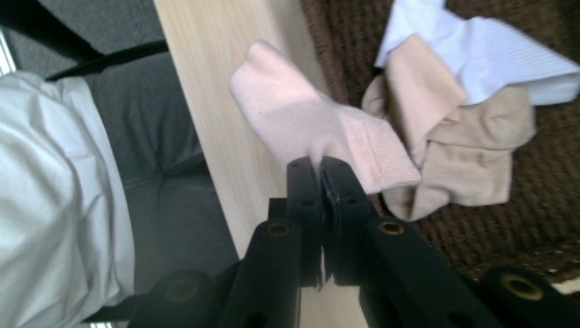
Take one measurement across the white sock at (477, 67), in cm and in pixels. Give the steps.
Real span ≈ 8.6 cm
Opposite edges: (465, 103), (495, 19)
Span in pixels = √((495 − 465)² + (103 − 19)²) = 89 px
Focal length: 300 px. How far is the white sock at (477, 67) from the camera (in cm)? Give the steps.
Depth = focal length × real span ÷ span in pixels = 300 × 8.6 ÷ 89 = 29.0 cm
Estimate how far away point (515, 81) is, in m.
0.272
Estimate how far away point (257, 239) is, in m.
0.067
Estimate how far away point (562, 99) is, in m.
0.284
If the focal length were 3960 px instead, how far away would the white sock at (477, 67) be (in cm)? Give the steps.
Depth = focal length × real span ÷ span in pixels = 3960 × 8.6 ÷ 89 = 382.7 cm
